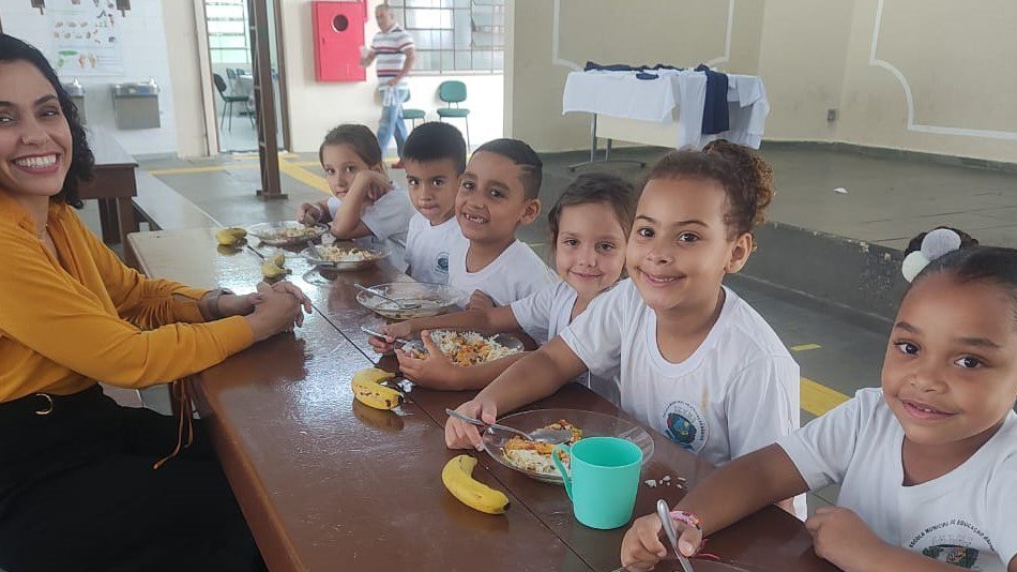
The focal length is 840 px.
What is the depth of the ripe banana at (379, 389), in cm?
155.2
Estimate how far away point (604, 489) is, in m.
1.13
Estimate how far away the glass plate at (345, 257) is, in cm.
269.9
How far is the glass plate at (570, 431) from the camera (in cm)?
146.9
